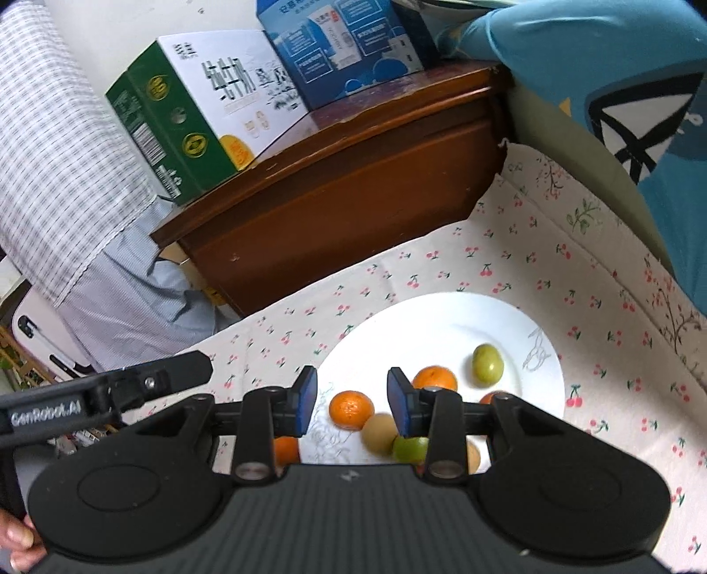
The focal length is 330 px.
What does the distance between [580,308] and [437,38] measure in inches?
19.09

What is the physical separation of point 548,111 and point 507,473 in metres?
0.28

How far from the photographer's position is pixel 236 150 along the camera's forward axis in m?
0.34

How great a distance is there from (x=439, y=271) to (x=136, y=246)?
0.58 meters

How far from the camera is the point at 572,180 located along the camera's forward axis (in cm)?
20.3

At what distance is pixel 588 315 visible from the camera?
0.21 m

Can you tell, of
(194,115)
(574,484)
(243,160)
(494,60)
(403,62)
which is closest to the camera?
(574,484)

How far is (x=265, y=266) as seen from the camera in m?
0.44

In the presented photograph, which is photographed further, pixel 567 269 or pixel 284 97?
pixel 284 97

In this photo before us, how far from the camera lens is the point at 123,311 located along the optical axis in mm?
562

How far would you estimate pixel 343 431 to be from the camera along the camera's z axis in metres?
0.24

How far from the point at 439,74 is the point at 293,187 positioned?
220mm

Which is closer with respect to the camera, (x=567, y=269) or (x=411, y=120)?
(x=567, y=269)

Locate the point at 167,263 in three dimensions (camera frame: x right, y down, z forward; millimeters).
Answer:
(-375, -70, 603)

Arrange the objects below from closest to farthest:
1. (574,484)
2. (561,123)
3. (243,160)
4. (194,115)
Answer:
(574,484) < (561,123) < (194,115) < (243,160)

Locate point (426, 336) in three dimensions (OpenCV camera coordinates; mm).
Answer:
(66, 34, 275)

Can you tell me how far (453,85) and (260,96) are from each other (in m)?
0.29

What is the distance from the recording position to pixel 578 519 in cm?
3.5

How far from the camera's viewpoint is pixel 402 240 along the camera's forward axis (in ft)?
1.33

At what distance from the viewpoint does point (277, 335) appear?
0.38 metres

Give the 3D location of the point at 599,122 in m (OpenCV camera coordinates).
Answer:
(0.158, -0.110, 0.140)

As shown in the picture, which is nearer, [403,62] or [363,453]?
[363,453]

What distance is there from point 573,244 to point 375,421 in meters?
0.21
